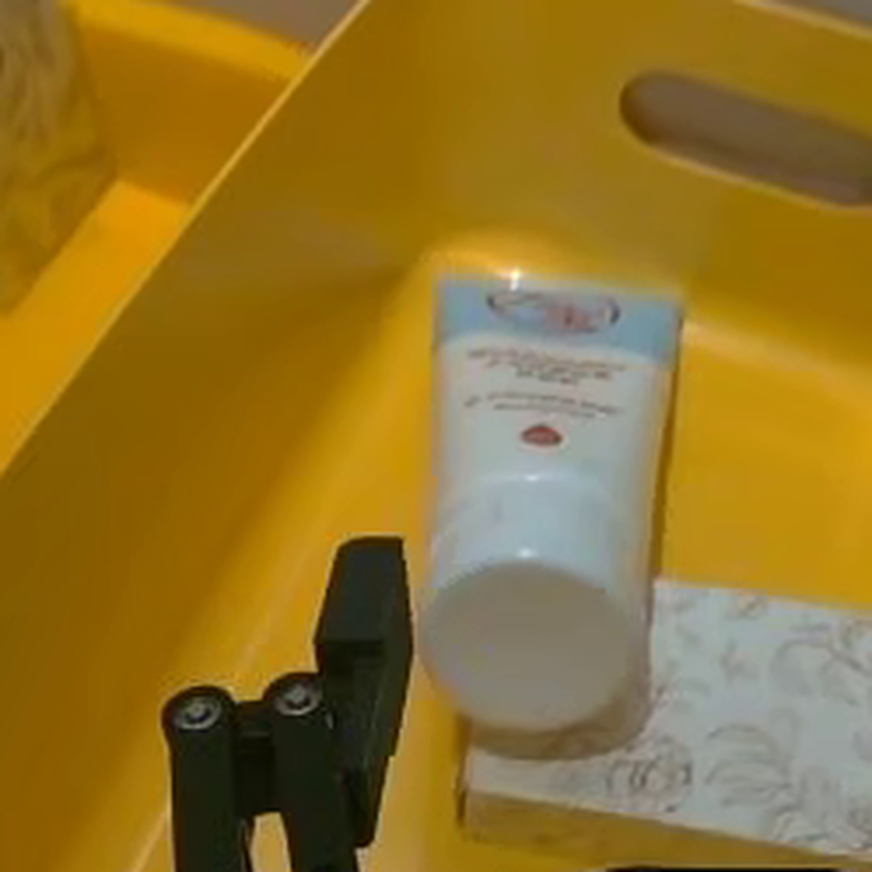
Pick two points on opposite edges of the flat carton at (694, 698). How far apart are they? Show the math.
True span ~ 6.2 cm
Edges: (682, 840), (704, 586)
Apparent span = sqrt((704 - 682)**2 + (840 - 586)**2) = 255 px
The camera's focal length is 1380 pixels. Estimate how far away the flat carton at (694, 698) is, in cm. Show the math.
Depth = focal length * true span / apparent span = 1380 * 6.2 / 255 = 33.6 cm
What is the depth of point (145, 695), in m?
0.325
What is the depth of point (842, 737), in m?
0.321
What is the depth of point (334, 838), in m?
0.138
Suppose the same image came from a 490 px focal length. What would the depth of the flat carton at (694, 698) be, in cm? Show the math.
Depth = focal length * true span / apparent span = 490 * 6.2 / 255 = 11.9 cm
